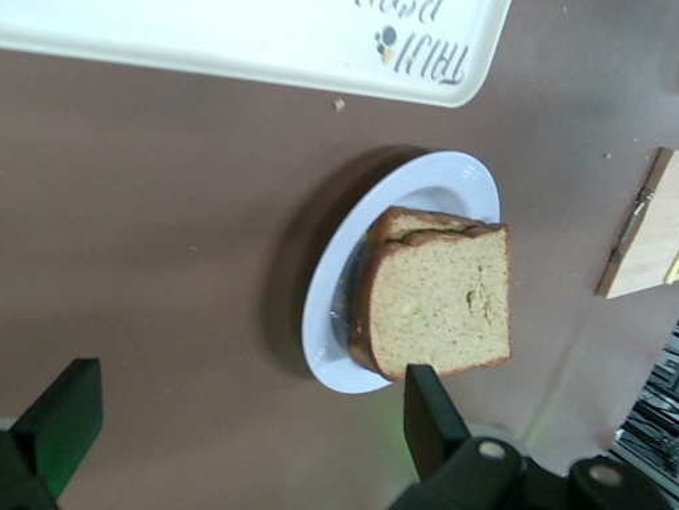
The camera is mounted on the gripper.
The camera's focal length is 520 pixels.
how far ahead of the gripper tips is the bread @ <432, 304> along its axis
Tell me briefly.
That'd be 22.0 centimetres.

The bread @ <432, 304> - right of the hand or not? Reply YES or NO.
YES

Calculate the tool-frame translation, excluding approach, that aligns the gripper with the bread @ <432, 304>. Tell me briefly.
Go 11.9 centimetres to the right and 3.8 centimetres down.

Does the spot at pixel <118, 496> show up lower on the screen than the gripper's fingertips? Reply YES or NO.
YES.

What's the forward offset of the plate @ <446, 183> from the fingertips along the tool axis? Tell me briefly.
About 24.7 centimetres, forward only.

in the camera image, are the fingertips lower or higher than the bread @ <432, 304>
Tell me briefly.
In the camera image, the fingertips appear lower than the bread @ <432, 304>.

